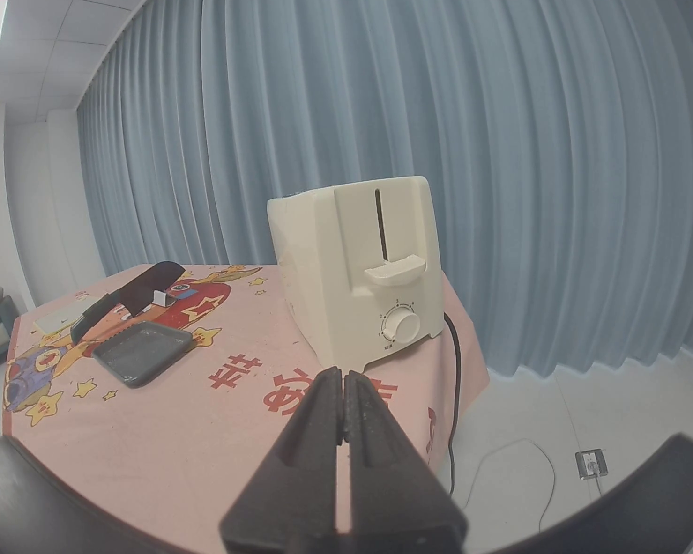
Tell me the distance from the viewpoint to pixel (339, 89). Spell it out.

Seventy-eight centimetres

Tell me the distance from the viewpoint to pixel (470, 325). Spell it out.

Thirty-nine centimetres

Tell me the distance from the viewpoint to pixel (239, 50). Spell it out.

Eighty-four centimetres

Tell me the distance from the viewpoint to pixel (404, 51). Spell it out.

Sixty-four centimetres

Tell me the distance from the viewpoint to pixel (526, 266). Spell it out.

Eighty centimetres

Tell me the distance from the viewpoint to pixel (403, 256). Spell it out.

Twenty-one centimetres

If I drew a straight line from pixel (404, 51) to pixel (470, 325), how long would it be? Spell it out.

Ninety-three centimetres

Report the depth value at pixel (450, 138). Spell it out.

Seventy-five centimetres

